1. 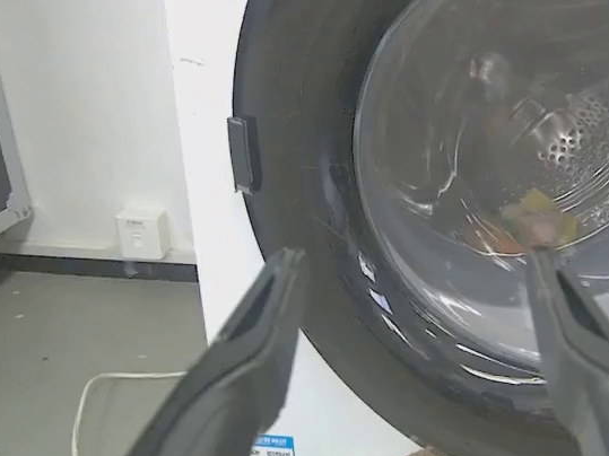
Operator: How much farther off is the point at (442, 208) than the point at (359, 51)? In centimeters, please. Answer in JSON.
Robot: {"result_cm": 7.4}
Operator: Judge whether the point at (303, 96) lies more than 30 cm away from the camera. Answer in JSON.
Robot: {"result": true}
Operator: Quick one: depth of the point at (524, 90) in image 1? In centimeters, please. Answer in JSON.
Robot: {"result_cm": 44.3}
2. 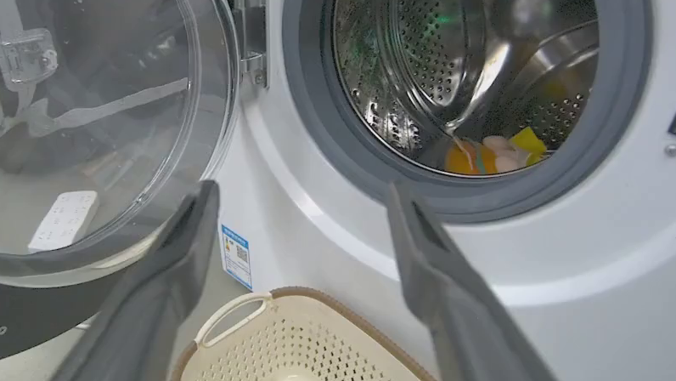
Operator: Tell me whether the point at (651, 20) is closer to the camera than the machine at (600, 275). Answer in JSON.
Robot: {"result": true}
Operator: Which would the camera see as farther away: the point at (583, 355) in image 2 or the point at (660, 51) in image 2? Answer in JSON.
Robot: {"result": "point at (583, 355) in image 2"}
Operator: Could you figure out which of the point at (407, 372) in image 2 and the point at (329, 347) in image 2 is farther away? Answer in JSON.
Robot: {"result": "point at (329, 347) in image 2"}
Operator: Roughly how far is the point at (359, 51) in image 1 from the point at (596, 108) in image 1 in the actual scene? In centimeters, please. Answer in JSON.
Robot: {"result_cm": 20.4}
